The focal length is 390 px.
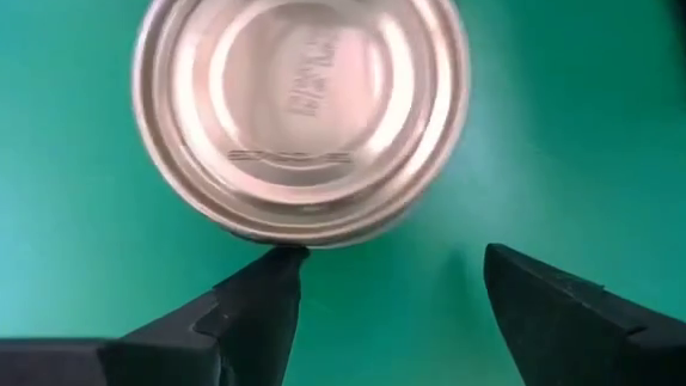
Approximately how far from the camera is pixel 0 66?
13.7 cm

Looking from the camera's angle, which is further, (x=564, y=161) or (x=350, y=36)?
(x=564, y=161)

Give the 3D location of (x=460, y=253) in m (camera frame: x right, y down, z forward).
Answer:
(0.037, 0.019, 0.121)

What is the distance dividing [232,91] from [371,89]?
2.9cm

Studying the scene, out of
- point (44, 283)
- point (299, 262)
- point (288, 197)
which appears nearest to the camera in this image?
point (288, 197)

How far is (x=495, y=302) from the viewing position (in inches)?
3.83

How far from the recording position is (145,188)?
0.13 metres

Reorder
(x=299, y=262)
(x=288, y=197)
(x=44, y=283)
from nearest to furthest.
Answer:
(x=288, y=197) → (x=299, y=262) → (x=44, y=283)

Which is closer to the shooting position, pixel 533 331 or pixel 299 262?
pixel 533 331

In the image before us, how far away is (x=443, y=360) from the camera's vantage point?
11.9cm

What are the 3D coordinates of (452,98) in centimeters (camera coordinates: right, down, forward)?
(2.3, -2.0, 7.9)

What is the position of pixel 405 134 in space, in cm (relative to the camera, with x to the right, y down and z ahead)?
(1.3, -1.2, 7.8)

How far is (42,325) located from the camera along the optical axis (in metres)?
0.13

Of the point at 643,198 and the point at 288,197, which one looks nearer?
the point at 288,197

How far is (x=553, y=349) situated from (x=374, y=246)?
6.0cm

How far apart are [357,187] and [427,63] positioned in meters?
0.03

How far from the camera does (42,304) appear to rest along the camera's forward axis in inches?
5.05

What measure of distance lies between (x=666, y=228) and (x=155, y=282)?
16.4 cm

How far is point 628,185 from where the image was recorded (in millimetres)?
120

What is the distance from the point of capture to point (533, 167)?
122 millimetres

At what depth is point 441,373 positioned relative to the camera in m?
0.12

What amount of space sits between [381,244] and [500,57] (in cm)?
7.3

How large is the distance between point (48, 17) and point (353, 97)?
126 mm
